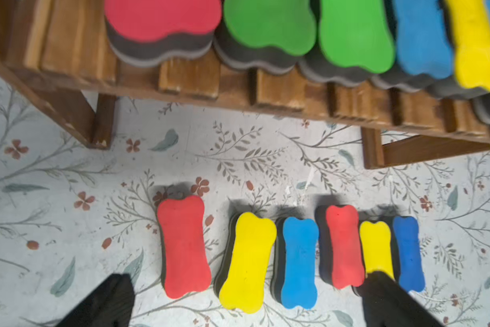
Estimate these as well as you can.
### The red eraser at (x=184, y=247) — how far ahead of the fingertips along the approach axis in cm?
8.8

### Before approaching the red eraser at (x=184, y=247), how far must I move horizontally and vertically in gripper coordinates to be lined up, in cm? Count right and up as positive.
[-4.6, -8.1]

